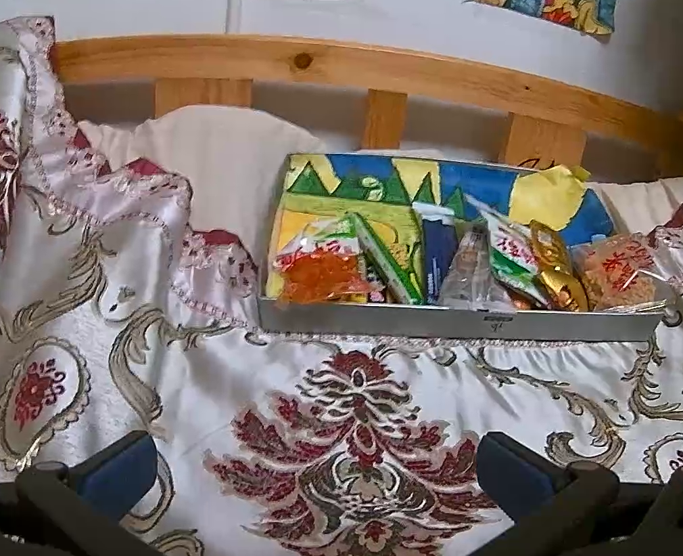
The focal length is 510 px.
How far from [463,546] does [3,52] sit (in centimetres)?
54.5

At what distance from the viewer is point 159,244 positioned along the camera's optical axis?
1.182ft

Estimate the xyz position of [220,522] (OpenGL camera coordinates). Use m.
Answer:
(-0.058, -0.116, -0.215)

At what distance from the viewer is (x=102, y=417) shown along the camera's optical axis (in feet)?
0.754

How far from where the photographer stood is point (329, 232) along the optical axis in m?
0.442

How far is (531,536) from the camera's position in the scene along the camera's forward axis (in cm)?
6.7

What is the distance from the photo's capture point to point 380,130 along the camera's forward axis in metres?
0.606

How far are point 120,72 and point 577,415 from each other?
0.603 m

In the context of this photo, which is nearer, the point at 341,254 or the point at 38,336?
the point at 38,336

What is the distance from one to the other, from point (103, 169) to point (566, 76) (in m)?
0.626

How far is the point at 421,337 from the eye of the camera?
39.2cm

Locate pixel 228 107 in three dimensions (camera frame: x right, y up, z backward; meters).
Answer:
(-0.129, 0.201, -0.555)

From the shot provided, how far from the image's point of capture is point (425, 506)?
0.251m

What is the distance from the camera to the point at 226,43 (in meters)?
0.541

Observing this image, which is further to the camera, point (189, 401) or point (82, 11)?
point (82, 11)

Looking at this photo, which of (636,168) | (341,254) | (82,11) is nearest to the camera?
(341,254)

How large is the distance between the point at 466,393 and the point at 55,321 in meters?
0.273

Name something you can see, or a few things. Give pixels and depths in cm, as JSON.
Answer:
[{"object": "orange packet", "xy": [324, 271], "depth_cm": 41.0}]
